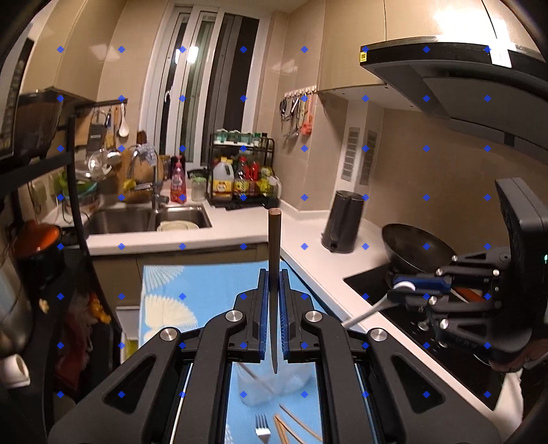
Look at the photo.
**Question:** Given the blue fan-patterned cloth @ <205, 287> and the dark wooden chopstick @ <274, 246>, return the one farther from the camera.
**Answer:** the blue fan-patterned cloth

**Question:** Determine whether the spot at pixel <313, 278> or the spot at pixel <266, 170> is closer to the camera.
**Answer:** the spot at pixel <313, 278>

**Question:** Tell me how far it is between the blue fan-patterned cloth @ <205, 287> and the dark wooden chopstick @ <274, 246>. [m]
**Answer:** 0.58 m

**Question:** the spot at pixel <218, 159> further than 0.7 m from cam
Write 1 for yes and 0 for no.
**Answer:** 1

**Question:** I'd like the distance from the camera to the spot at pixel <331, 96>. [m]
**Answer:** 0.93 m

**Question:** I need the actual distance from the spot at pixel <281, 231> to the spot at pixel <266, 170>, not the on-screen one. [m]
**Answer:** 0.50 m

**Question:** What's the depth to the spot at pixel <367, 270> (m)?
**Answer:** 0.75 m

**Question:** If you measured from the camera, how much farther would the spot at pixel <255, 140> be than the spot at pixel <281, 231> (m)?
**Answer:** 0.24 m

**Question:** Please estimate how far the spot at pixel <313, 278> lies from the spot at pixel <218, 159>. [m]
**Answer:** 0.89 m

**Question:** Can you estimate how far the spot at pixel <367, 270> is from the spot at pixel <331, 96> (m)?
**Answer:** 0.87 m

